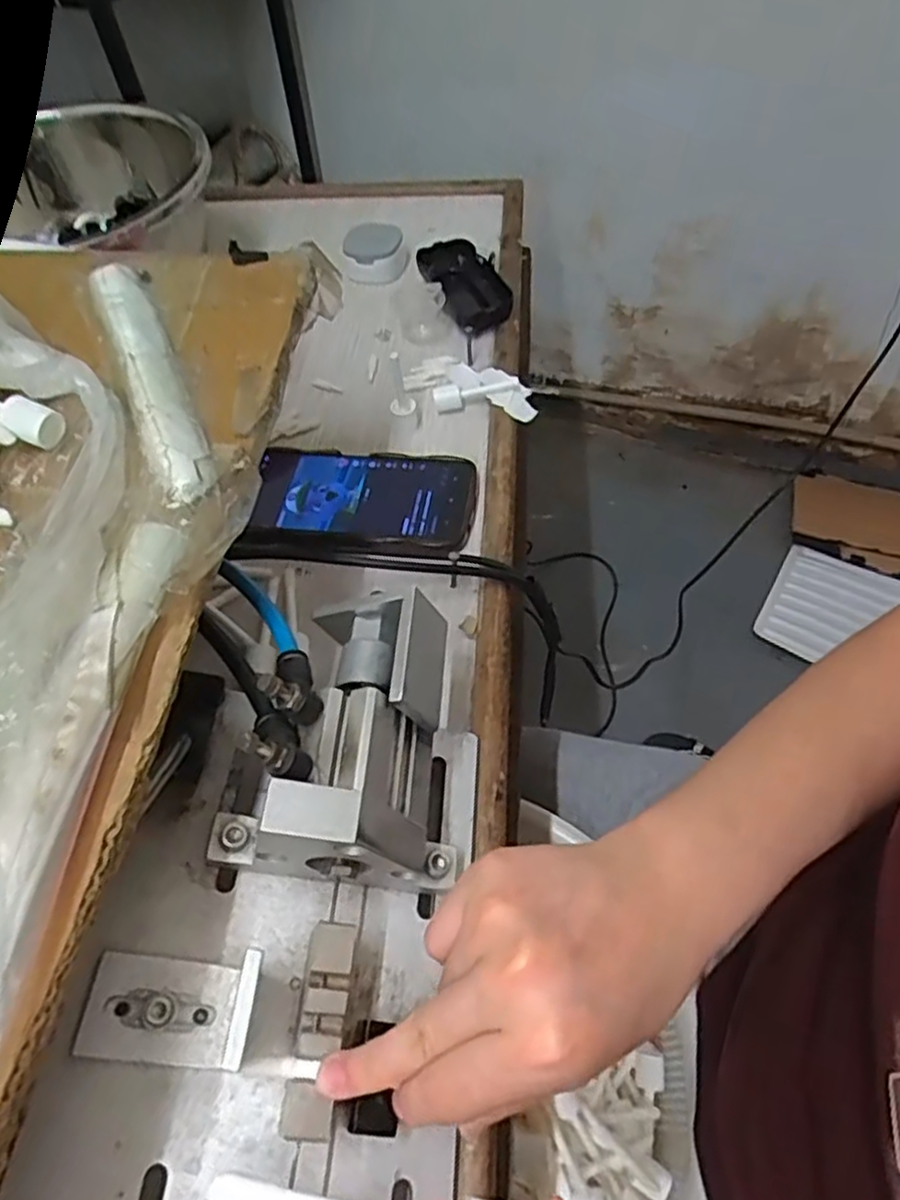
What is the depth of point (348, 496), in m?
0.494
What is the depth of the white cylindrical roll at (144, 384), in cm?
34.7
